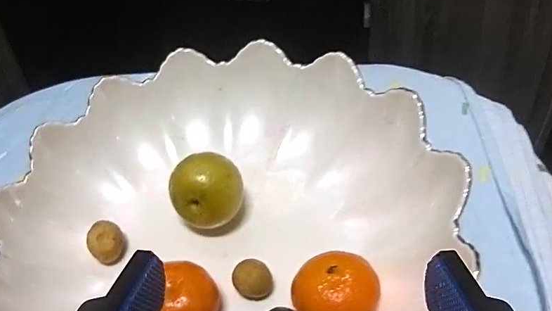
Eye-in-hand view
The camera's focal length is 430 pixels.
**Question:** Given the white scalloped bowl seen at 337,164 and the green fruit seen at 204,186, return the one farther from the camera.
**Answer:** white scalloped bowl

**Question:** Confirm or deny: the green fruit seen at 204,186 is wider than 10 cm.
**Answer:** No.

**Question:** I'm wondering how far the green fruit seen at 204,186 is from the white scalloped bowl seen at 337,164. (in cm) Digits only.
**Answer:** 9.3

